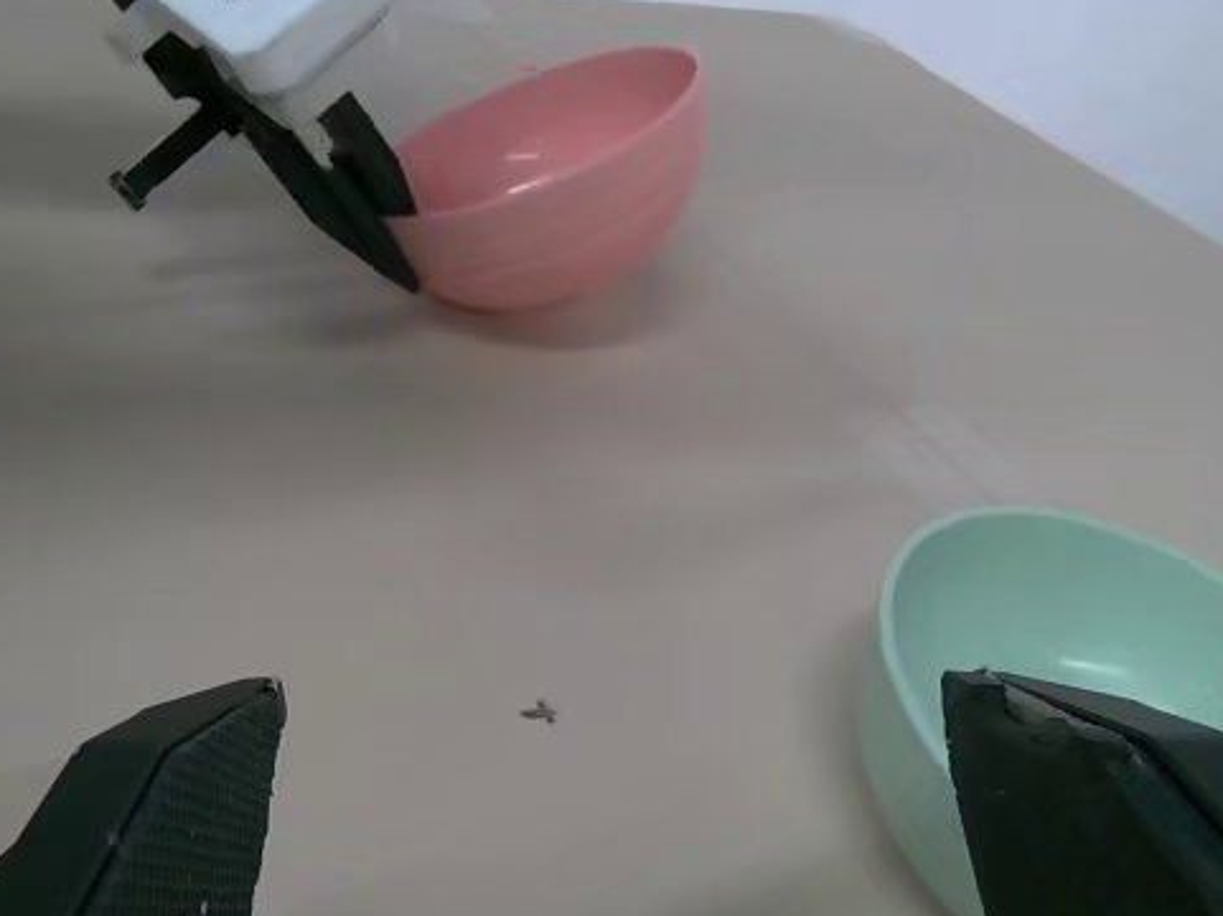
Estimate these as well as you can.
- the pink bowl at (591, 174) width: 4.1 inches
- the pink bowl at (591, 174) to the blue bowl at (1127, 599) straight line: 7.7 inches
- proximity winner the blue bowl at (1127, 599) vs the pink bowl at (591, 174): The blue bowl
